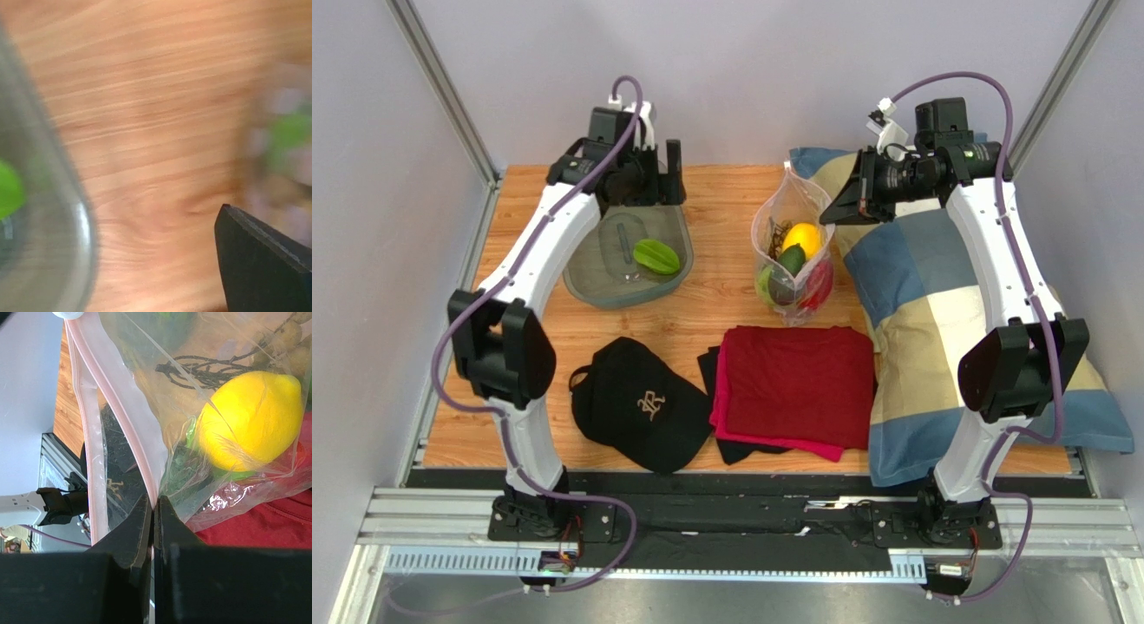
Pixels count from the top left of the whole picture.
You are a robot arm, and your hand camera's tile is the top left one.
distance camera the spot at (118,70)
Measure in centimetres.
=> 40.0cm
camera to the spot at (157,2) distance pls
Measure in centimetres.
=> 41.4cm
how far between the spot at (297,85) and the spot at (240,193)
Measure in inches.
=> 3.9in
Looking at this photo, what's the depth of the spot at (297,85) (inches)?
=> 17.0in
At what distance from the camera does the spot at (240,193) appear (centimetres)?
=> 43.9cm
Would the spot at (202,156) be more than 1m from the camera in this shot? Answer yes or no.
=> No
